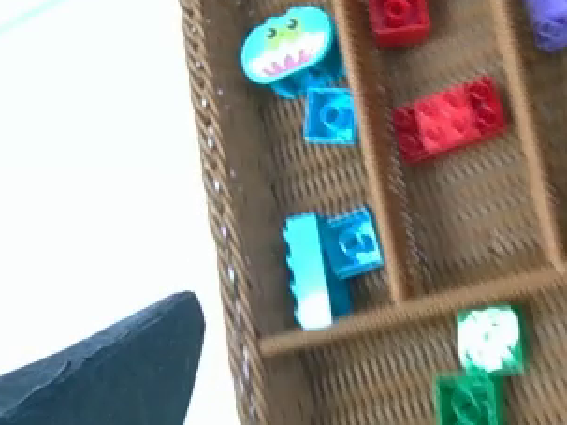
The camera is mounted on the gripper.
Estimate the true distance between the wide slot green legos at [470, 418] and the spot at pixel [498, 128].
Answer: 15.9 cm.
Is it more than 21 cm from the camera to the spot at pixel [268, 336]? (yes/no)
Answer: Yes.
Tell me whether the spot at pixel [42, 216] is closer to the camera than the spot at pixel [498, 128]. (yes/no)
Answer: No.
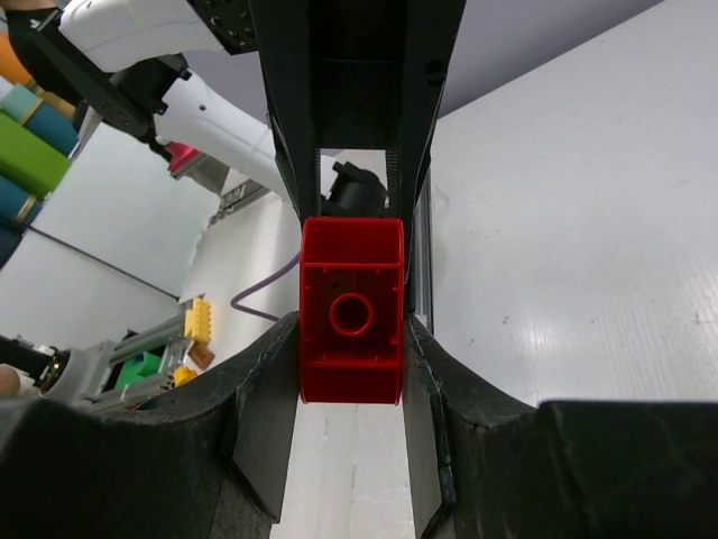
Estimate the true distance between the red lego at [350, 311] and the spot at pixel [467, 409].
Answer: 7.0 cm.
Is it more than 30 cm from the camera to the red lego at [350, 311]? (yes/no)
Answer: No.
Tell me whether the spot at pixel [595, 201] is closer to the camera than the spot at pixel [43, 347]. (yes/no)
Answer: Yes.
